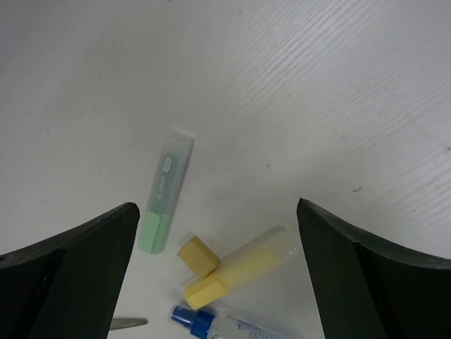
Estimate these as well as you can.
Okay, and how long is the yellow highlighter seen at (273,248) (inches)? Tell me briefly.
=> It measures roughly 4.5 inches.
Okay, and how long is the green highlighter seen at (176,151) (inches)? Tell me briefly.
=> It measures roughly 4.5 inches.
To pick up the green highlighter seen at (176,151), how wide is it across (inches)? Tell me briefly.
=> Looks like 0.9 inches.
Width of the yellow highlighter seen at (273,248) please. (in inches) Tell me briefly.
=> It's about 1.0 inches across.
